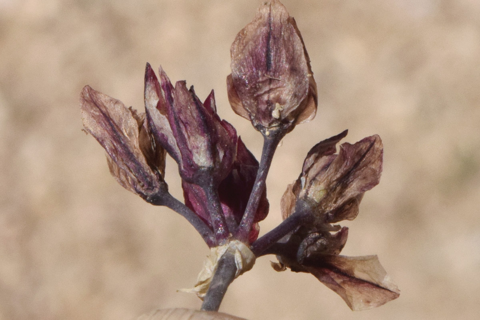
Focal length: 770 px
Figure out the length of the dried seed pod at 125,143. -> Estimated 1.2 cm.
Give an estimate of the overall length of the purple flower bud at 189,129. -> 1.2 cm end to end.
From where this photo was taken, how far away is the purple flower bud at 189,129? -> 6.8 cm from the camera.
